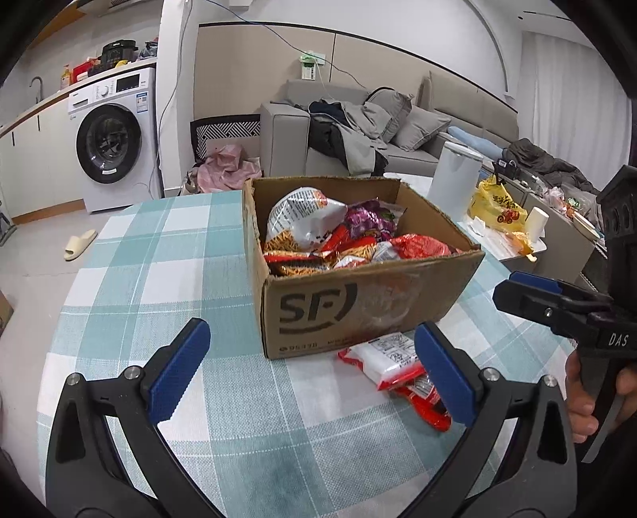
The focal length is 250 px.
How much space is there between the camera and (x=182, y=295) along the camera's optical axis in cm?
29.2

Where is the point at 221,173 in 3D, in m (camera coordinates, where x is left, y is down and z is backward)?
(0.717, -0.612, -1.807)

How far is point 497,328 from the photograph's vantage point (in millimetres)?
289

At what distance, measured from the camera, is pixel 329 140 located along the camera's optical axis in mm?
1428

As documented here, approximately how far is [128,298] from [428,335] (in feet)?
1.163

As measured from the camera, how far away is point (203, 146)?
1888mm

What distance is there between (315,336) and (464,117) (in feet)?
9.445

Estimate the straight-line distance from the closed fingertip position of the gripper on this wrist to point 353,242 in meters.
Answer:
0.109

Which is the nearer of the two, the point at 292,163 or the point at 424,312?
the point at 424,312

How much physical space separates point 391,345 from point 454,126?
2409mm

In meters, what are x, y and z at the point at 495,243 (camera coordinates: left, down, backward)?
(-0.661, -0.023, -0.701)

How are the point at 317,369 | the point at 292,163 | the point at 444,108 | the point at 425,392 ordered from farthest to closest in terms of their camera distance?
1. the point at 444,108
2. the point at 292,163
3. the point at 317,369
4. the point at 425,392

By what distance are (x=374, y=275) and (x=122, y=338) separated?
29.4 cm

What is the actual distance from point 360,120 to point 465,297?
1577 millimetres

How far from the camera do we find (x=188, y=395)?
0.622 feet

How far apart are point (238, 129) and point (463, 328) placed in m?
2.151

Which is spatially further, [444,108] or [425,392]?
[444,108]

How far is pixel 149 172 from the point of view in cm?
142.8

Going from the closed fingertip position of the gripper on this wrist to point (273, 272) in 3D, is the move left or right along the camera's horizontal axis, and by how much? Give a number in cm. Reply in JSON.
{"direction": "left", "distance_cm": 3.2}

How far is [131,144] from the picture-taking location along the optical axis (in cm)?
120.3

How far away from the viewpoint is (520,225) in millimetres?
761

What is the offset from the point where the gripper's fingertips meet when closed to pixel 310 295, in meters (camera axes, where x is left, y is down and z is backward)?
(0.001, -0.001, -0.050)

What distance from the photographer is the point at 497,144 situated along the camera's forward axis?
2341 mm

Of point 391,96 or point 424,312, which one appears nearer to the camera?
point 424,312

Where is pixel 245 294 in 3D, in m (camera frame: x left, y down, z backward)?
(0.087, 0.058, -0.309)

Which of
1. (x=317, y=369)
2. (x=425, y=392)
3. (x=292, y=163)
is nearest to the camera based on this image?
(x=425, y=392)

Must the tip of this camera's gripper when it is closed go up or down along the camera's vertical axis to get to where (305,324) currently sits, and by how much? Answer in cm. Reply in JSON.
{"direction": "down", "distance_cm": 3.0}
